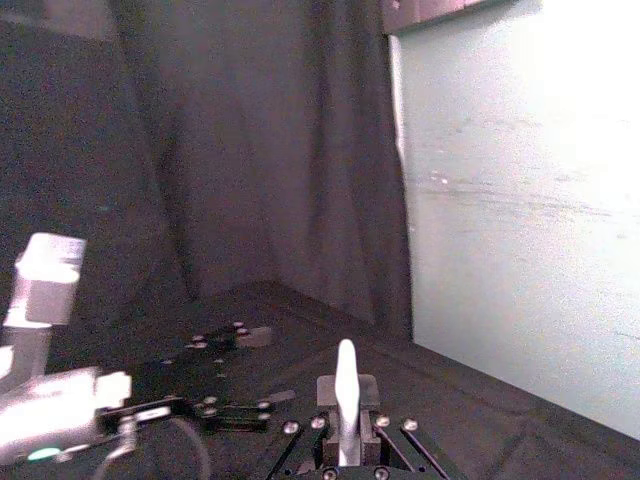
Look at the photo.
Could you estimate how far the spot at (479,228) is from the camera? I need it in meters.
0.766 m

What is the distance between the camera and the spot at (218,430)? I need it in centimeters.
31.3 cm

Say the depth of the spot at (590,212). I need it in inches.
24.1 in

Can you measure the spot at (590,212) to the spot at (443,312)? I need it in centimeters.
37.2 cm

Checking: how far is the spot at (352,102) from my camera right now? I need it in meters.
0.805 m

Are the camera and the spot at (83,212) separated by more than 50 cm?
yes

